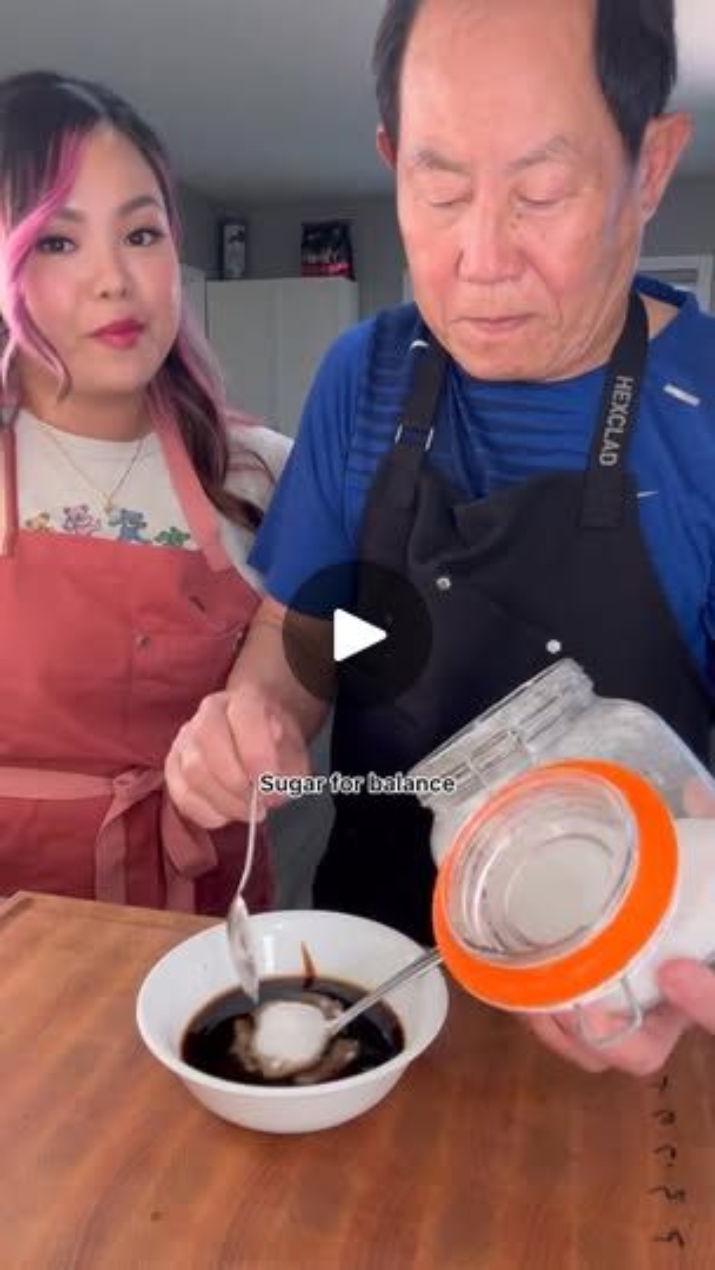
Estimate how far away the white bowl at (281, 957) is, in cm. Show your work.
Edge pixels: (135, 1018), (446, 1018)
True span ≈ 19.1 cm
Apparent span = 446 − 135 = 311 px
Focal length ≈ 1030 px
Distance from the camera = focal length × true span ÷ apparent span = 1030 × 19.1 ÷ 311 = 63.3 cm
